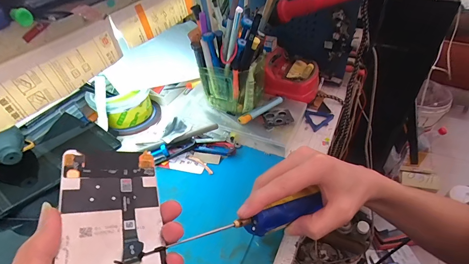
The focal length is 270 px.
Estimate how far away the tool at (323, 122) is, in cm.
46.6
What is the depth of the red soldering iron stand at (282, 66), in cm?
48.3
